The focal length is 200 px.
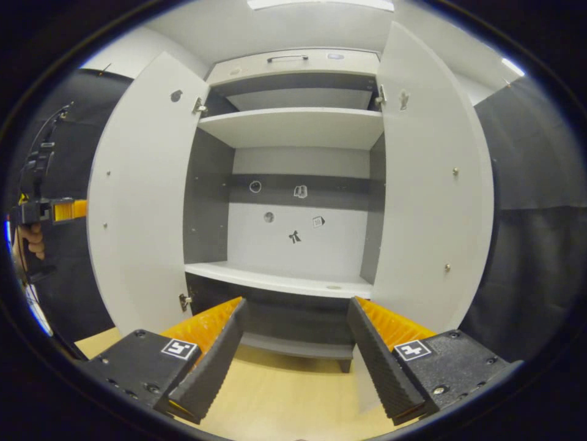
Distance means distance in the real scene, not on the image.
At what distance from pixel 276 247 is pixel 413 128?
58.6 cm

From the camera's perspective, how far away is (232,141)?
0.594 meters

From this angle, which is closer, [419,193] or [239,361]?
[419,193]

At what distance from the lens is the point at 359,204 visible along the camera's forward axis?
2.014 ft

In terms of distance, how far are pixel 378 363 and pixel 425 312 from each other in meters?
0.124

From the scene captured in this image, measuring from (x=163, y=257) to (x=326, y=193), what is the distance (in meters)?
0.525

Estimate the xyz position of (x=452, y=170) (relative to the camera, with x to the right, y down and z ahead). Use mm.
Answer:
(145, -53, 131)

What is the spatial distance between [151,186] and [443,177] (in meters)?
0.488

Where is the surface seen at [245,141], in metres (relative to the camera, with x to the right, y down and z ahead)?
(-0.160, -0.299, 0.590)

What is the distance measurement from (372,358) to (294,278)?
0.473m

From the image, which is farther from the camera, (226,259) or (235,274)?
(226,259)

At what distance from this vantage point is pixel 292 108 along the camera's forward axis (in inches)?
15.16

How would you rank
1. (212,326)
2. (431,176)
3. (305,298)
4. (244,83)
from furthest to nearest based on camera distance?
(305,298) → (244,83) → (431,176) → (212,326)

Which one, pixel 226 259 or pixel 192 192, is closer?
pixel 192 192

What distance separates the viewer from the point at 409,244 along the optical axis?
0.226 metres

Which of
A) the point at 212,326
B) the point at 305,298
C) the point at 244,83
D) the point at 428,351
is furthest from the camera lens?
the point at 305,298

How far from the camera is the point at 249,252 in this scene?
27.58 inches

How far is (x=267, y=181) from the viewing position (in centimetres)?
67.4

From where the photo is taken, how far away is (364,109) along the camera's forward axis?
538 millimetres

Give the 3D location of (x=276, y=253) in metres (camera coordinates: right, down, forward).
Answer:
(-0.062, 0.131, 0.683)

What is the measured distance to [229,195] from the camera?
0.697m

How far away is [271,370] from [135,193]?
2.290 feet

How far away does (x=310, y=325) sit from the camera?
1.861 feet
